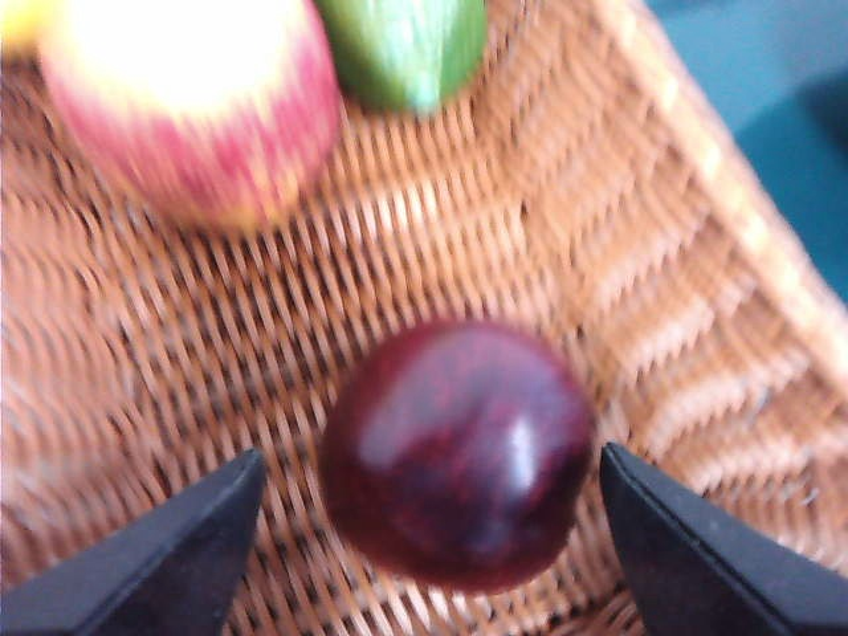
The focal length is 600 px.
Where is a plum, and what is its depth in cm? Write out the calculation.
Location: (456, 451)
Endpoints: (416, 579), (495, 323)
Span in pixels = √((495 − 416)² + (579 − 323)²) = 268 px
Actual span ≈ 5.6 cm
Distance = focal length × actual span / span in pixels = 600 × 5.6 / 268 = 12.5 cm
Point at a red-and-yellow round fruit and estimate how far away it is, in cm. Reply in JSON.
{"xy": [194, 106], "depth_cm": 13.6}
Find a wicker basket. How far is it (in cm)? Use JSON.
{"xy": [688, 306], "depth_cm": 15.6}
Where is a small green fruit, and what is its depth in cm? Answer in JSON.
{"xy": [406, 47], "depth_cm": 16.7}
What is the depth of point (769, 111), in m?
0.226
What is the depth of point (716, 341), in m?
0.151
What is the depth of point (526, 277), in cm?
19.4
